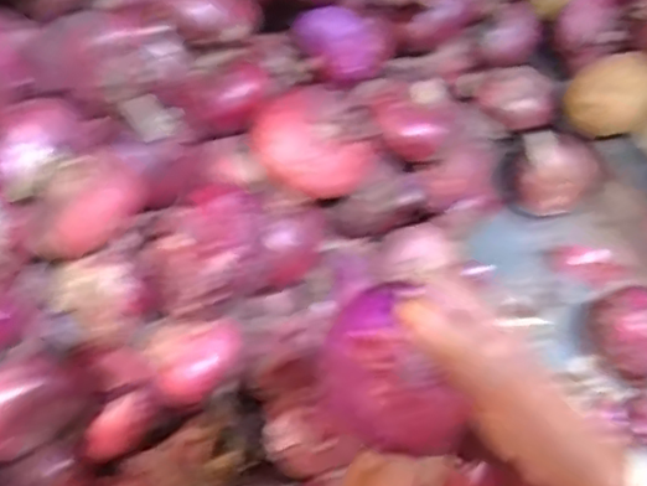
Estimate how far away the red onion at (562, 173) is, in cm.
75.3
